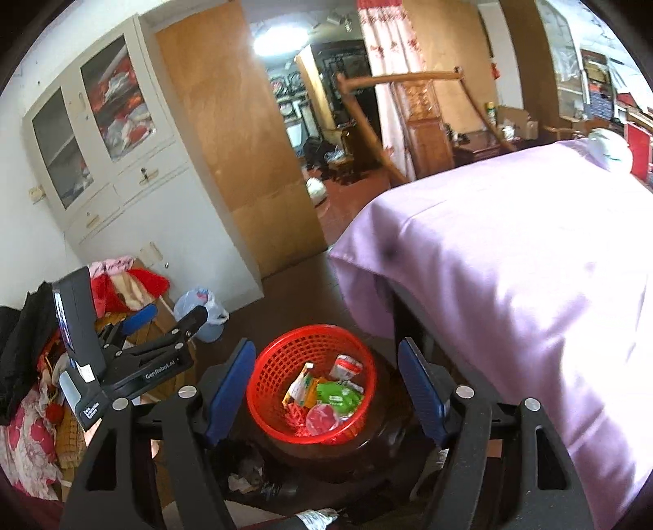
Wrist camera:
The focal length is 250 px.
Q: camera to the green packet distance pls
Answer in inches. Leave out the unit.
A: 15.4
Q: The spot at (x=459, y=98) — depth? Answer in inches. Leave out the unit.
A: 58.6
Q: What is the distance between the camera and the purple cloth at (x=510, y=265)? Answer in inches. Leave out the unit.
A: 6.5
